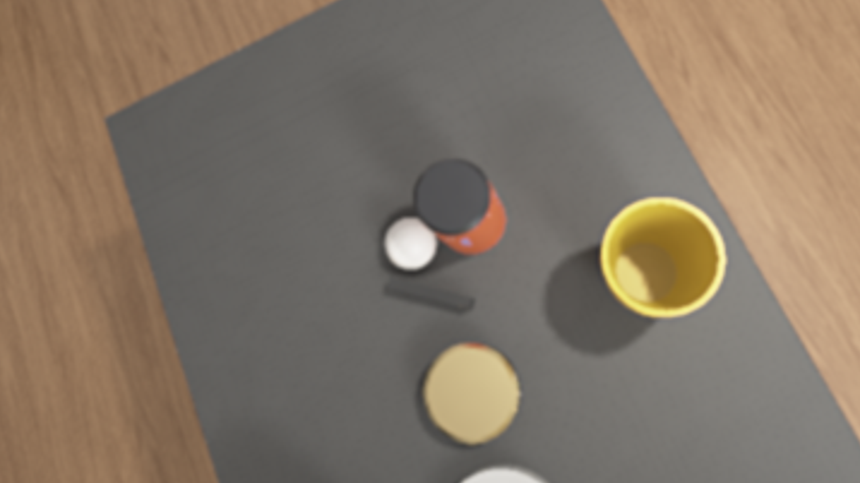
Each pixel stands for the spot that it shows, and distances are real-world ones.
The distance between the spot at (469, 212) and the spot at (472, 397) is 17 cm.
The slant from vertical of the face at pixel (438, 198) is 90 degrees.
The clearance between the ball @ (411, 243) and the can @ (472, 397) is 8 cm.
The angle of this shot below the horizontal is 76 degrees.
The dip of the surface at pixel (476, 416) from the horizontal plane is 0 degrees.
